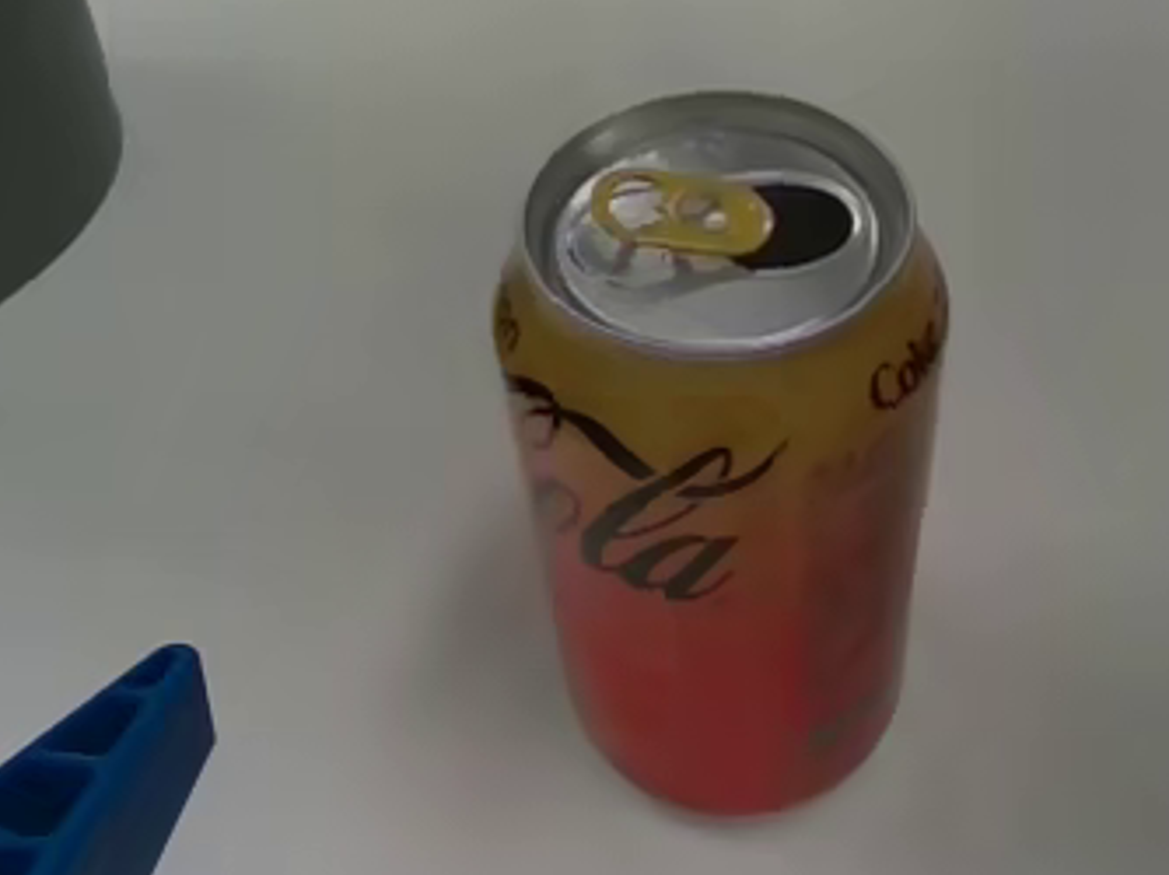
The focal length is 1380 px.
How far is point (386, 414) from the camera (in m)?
0.328
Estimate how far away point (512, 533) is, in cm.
30.3
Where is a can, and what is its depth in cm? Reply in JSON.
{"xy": [729, 495], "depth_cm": 18.5}
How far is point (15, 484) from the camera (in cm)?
31.7
